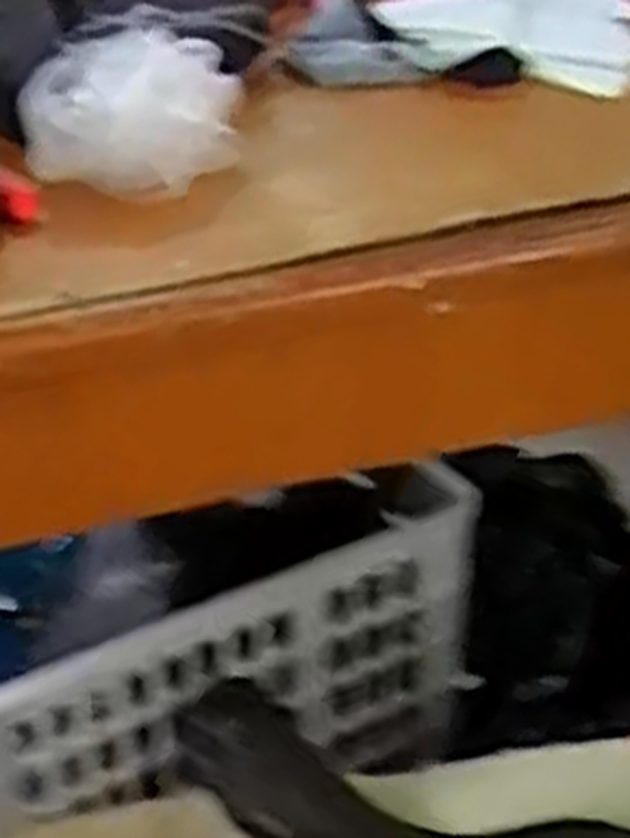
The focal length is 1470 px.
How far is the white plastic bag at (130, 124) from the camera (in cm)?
66.7
